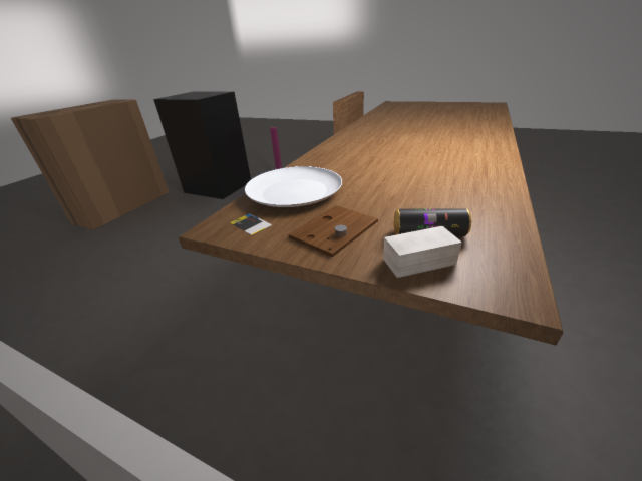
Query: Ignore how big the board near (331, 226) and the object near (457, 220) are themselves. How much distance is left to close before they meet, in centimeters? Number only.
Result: 4.3
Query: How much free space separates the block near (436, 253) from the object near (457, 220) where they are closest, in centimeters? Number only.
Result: 1.8
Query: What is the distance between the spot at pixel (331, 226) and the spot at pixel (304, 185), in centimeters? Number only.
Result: 25.0
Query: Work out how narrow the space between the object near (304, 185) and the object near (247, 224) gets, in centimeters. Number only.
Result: 3.3
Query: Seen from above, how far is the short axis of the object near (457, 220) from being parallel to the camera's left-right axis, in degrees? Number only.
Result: 83
